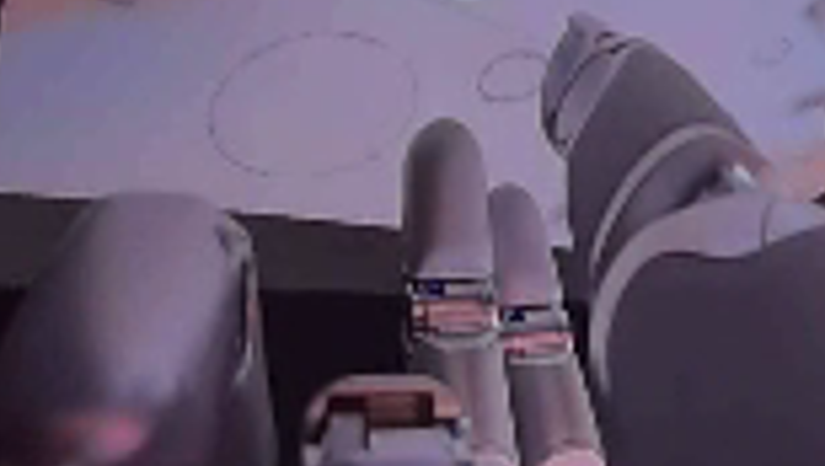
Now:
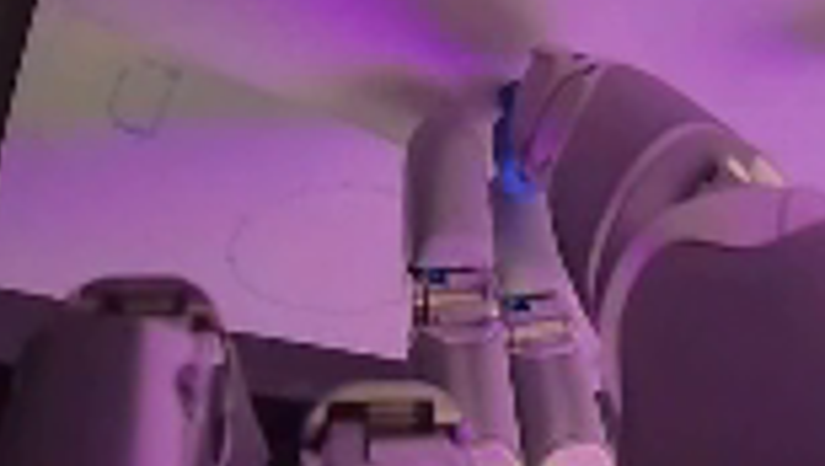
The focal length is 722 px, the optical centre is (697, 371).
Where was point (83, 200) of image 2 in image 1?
[72, 86]
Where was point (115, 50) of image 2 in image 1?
out of view
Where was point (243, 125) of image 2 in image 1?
out of view
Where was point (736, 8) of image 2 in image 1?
out of view
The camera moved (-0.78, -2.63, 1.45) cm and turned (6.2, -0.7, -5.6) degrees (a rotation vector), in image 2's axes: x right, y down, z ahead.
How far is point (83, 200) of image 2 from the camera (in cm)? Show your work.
Same point in image 1: (72, 86)
Lens distortion: too large to triangulate
Estimated depth ≈ 13.2 cm
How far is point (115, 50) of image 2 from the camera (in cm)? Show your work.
Same point in image 1: out of view, so can't triangulate
Estimated depth ≈ 10.3 cm
